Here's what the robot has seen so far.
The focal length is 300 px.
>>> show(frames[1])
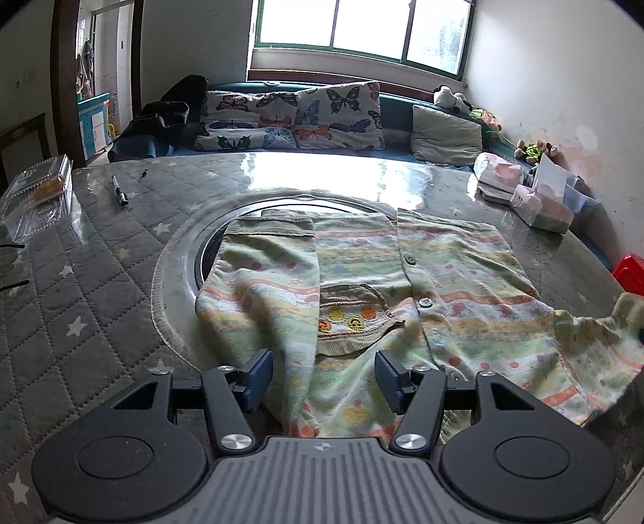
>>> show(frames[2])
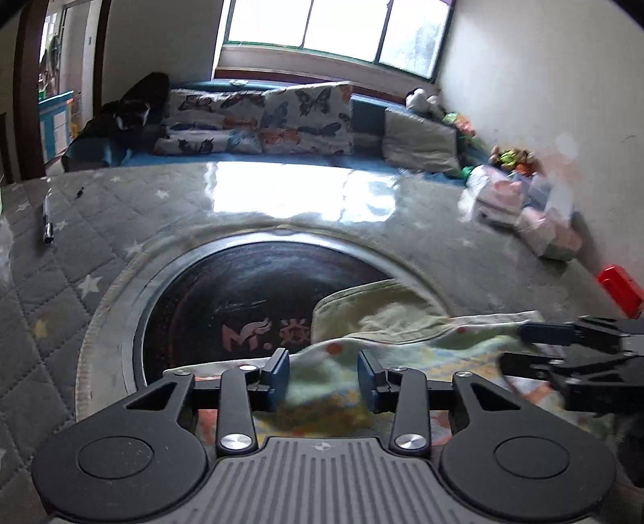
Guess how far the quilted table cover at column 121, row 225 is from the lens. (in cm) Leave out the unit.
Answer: 26.2
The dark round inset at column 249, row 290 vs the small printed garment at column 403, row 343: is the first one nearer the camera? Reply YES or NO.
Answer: NO.
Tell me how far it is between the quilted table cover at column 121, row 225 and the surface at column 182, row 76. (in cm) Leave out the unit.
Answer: 180.5
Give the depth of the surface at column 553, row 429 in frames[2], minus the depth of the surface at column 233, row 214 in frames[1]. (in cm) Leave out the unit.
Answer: -30.9
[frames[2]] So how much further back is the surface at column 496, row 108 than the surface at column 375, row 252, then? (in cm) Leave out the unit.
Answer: 150.9
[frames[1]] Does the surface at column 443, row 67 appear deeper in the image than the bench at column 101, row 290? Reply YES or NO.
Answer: YES.
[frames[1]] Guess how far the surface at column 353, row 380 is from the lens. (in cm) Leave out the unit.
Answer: 19.7
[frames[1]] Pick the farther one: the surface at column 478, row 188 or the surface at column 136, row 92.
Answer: surface at column 136, row 92
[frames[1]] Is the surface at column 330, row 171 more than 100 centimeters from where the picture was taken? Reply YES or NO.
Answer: NO.
